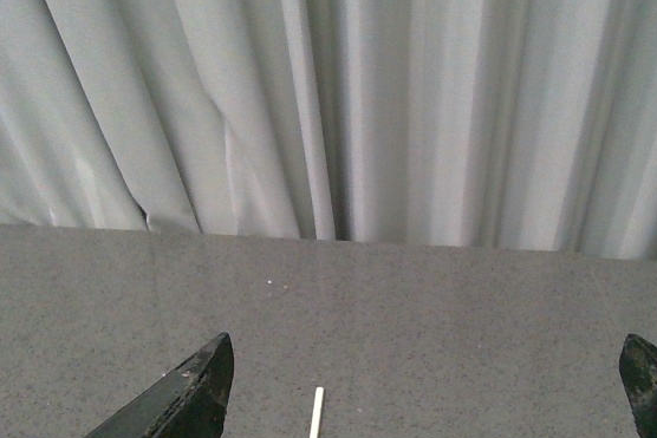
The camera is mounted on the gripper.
[INFO] the stick vertical alignment error from the tool axis, hand camera (cm; positive means up): -28
[INFO] the stick along-axis offset from the gripper tips (cm): 24
[INFO] sideways alignment to the stick (cm; count left as positive): 7
